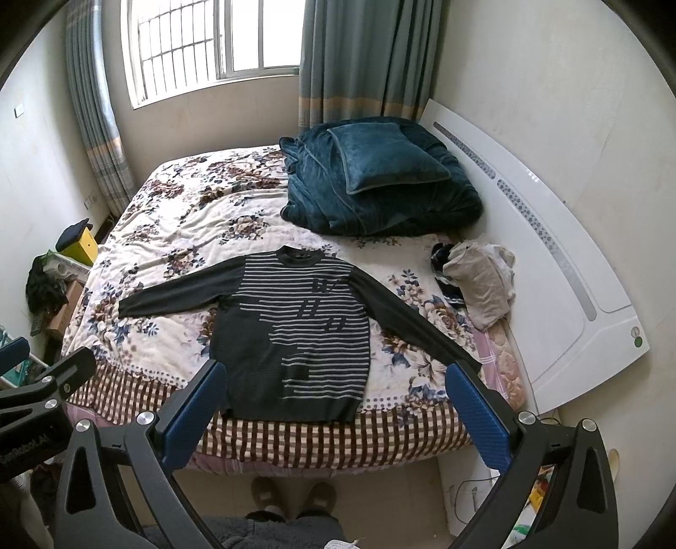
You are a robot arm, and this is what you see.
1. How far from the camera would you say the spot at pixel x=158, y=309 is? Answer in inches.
Looks like 28.6 inches.
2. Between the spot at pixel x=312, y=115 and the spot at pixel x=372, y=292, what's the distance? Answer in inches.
I'd say 51.5 inches.
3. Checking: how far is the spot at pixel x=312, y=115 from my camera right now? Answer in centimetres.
142.1 centimetres or so.
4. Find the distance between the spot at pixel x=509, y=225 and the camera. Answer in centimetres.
83.8 centimetres or so.
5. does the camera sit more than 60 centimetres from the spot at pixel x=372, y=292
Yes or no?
Yes
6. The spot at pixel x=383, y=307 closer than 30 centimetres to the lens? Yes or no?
No
